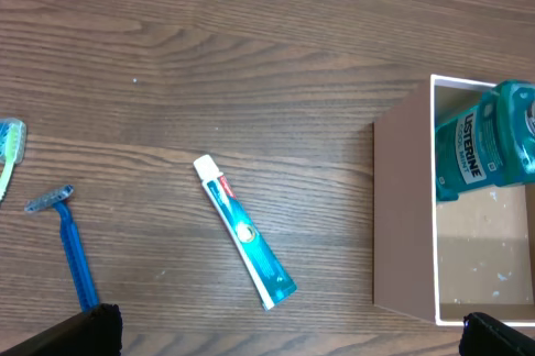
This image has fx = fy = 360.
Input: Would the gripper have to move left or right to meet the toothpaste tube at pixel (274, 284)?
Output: left
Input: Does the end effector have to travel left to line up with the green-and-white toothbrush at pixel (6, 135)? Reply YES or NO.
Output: YES
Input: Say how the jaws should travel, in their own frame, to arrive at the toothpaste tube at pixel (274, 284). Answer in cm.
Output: left: 1.3 centimetres, down: 13.3 centimetres and forward: 17.9 centimetres
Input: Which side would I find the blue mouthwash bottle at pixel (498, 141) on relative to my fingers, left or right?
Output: right
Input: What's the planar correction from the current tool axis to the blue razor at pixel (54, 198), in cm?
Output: left: 18.6 centimetres and down: 5.1 centimetres
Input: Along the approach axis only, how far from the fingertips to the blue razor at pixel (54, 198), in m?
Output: about 0.181 metres
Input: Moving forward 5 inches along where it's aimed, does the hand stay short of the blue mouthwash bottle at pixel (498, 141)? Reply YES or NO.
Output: YES
